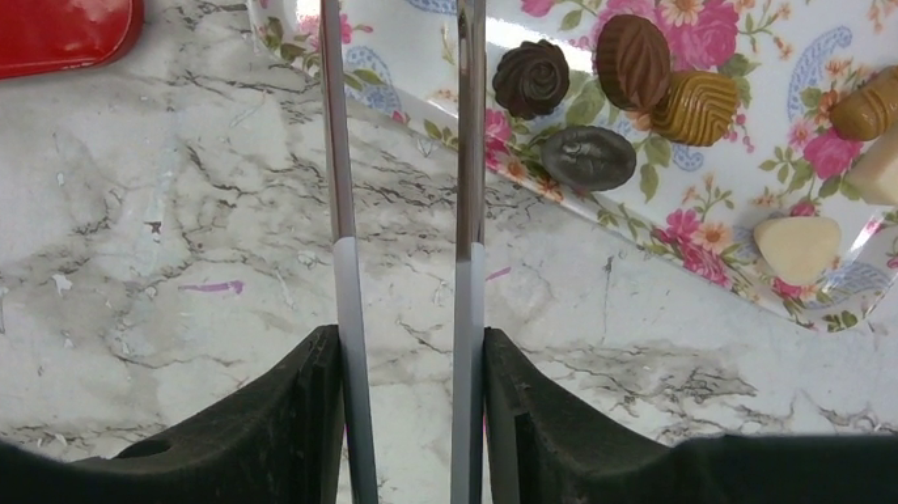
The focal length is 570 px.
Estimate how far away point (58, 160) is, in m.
0.217
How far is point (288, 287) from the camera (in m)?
0.243
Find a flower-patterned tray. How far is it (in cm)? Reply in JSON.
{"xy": [787, 18], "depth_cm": 22.3}
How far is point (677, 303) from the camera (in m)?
0.264
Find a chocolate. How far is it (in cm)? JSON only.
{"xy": [533, 71], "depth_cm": 20.6}
